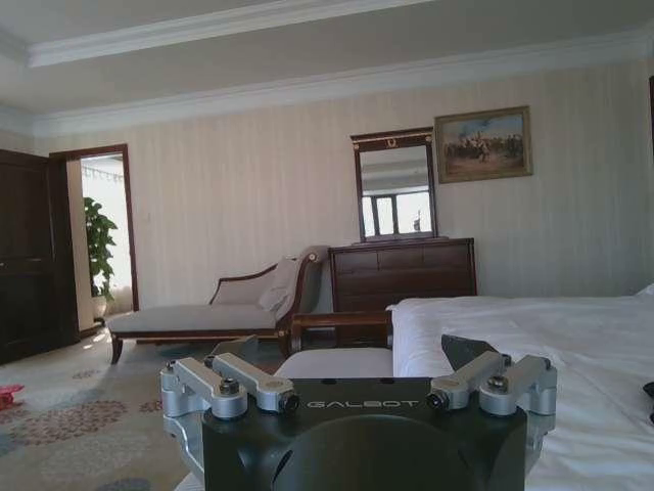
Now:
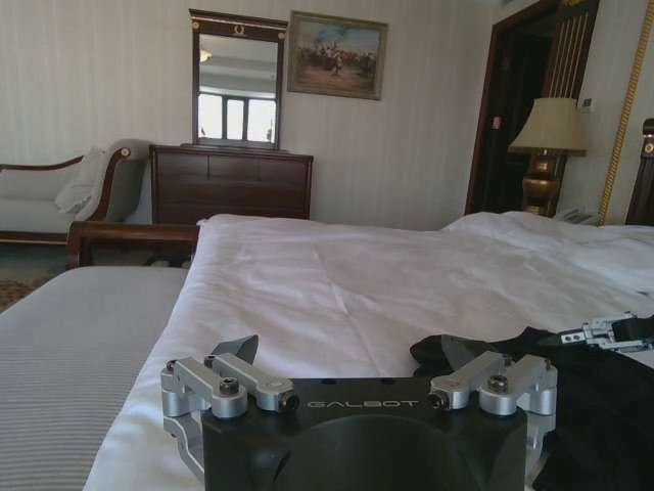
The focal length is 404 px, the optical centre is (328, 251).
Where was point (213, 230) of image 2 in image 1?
[408, 312]
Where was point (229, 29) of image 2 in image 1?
[383, 143]
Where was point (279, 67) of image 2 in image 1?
[429, 165]
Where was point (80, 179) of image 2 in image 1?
[276, 283]
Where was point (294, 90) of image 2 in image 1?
[446, 181]
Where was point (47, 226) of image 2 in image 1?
[256, 323]
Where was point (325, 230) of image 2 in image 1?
[511, 303]
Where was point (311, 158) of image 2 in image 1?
[471, 240]
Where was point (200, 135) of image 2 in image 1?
[366, 234]
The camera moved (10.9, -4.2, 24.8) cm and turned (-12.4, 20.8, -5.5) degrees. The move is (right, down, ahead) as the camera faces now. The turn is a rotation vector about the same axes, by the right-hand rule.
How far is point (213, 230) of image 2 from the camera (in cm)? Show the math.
Match in image 1: (408, 312)
Lens distortion: small
Without the rotation = (408, 312) rotated by (12.4, -20.8, 5.5) degrees = (257, 223)
Shift in x = 257 − 213 = 44 px
Pixels from centre = 257 − 328 = -71 px
Depth = (focal length × move right − pixels from centre × move ahead) ÷ shift = (404 × 10.9 − (-71) × 24.8) ÷ 44 = (4403.6 − (-1760.8)) ÷ 44 = 6164.4 ÷ 44 = 140.1 cm
